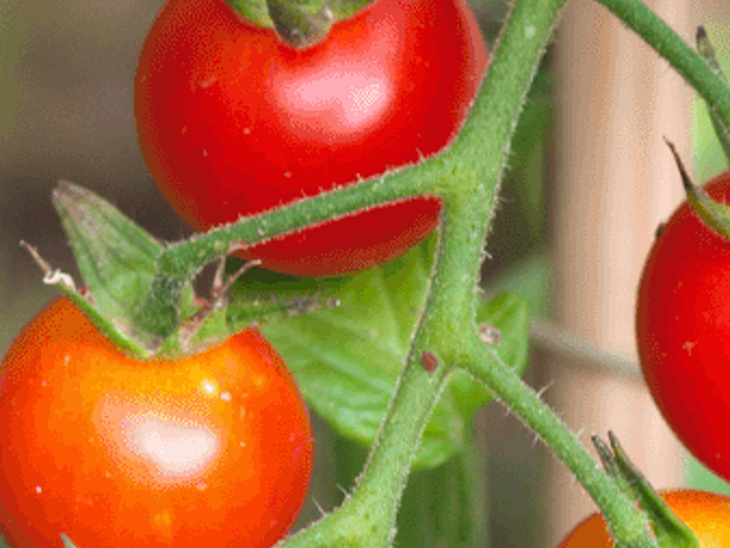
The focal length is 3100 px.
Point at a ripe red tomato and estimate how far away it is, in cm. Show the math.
Position in the image: (306, 107)
Opposite edges: (146, 150), (484, 59)
Apparent size = √((484 - 146)² + (150 - 59)²) = 350 px
Actual size ≈ 2.7 cm
Depth = focal length × actual size / apparent size = 3100 × 2.7 / 350 = 23.9 cm
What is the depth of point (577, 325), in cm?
28.4
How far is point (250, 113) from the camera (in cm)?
23.7
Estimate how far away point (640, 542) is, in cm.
21.9
